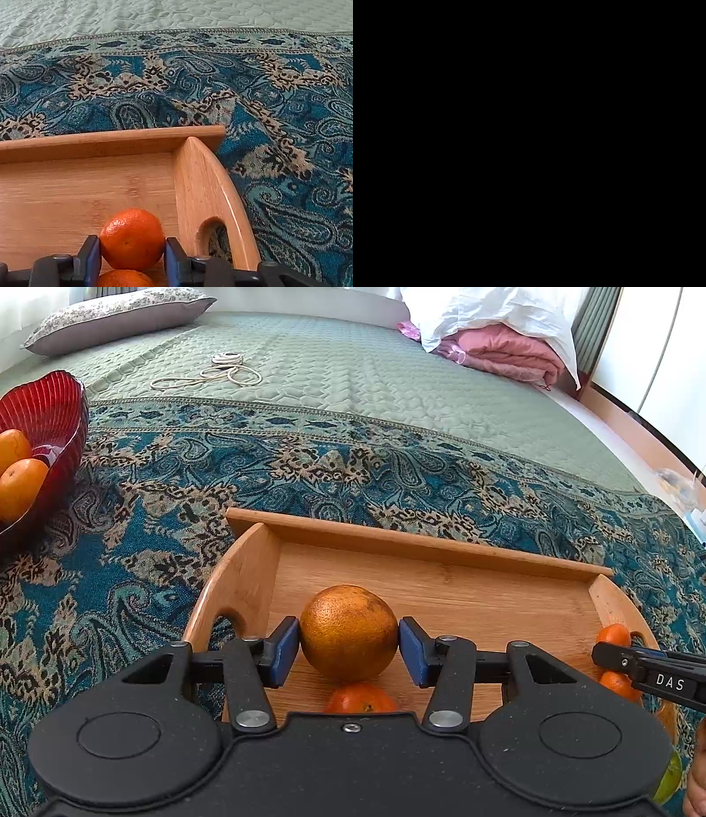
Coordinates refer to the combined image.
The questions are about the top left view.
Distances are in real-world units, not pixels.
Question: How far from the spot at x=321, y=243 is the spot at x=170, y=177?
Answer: Roughly 0.118 meters in a straight line.

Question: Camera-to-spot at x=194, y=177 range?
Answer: Close to 0.201 meters.

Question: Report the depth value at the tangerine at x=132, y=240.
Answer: Roughly 0.133 meters from the viewpoint.

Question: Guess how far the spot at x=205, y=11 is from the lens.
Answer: Depth: 0.510 meters.

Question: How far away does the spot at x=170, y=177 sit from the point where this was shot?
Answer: Its depth is about 0.220 meters.

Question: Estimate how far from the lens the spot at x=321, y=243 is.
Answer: 0.185 meters, roughly.

